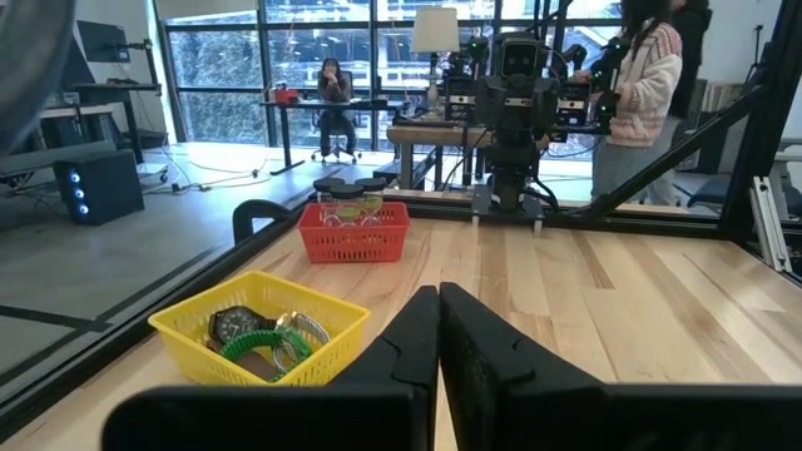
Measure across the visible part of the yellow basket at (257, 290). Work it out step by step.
Real size: about 16.3 cm
Edges: (157, 328), (361, 328)
Size in the image = 361 - 157 = 204 px
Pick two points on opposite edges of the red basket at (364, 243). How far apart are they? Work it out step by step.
Real size: about 14.1 cm
Edges: (301, 233), (406, 231)
Size in the image = sqrt((406 - 301)^2 + (233 - 231)^2) = 105 px
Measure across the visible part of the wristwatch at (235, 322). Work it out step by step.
Real size: about 4.8 cm
Edges: (208, 331), (261, 315)
Size in the image = sqrt((261 - 208)^2 + (331 - 315)^2) = 55 px
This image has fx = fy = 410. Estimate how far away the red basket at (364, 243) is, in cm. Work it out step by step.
Distance from the camera = focal length * real size / size in the image = 410 * 14.1 / 105 = 55.1 cm
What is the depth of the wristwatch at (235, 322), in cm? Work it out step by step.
Distance from the camera = focal length * real size / size in the image = 410 * 4.8 / 55 = 35.8 cm
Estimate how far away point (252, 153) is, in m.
5.05
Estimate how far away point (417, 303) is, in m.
0.09
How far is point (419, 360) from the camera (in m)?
0.07
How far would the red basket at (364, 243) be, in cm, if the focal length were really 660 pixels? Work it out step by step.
Distance from the camera = focal length * real size / size in the image = 660 * 14.1 / 105 = 88.6 cm
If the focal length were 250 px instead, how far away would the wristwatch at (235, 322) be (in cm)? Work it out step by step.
Distance from the camera = focal length * real size / size in the image = 250 * 4.8 / 55 = 21.8 cm
